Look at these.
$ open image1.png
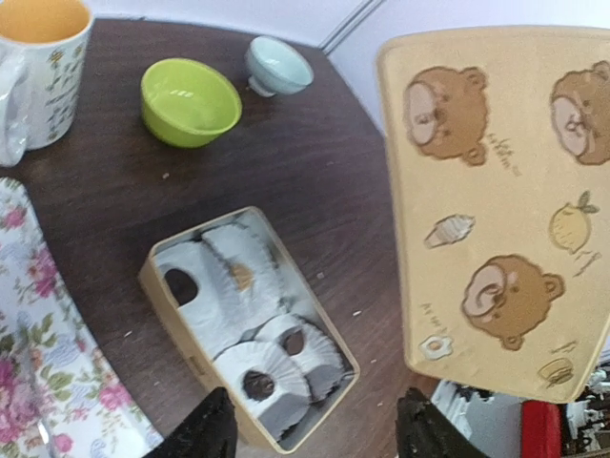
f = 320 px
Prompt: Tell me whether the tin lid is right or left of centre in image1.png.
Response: Right

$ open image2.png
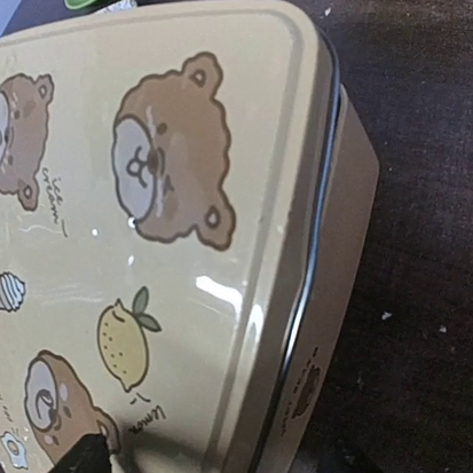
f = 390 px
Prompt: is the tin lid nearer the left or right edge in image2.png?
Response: Left

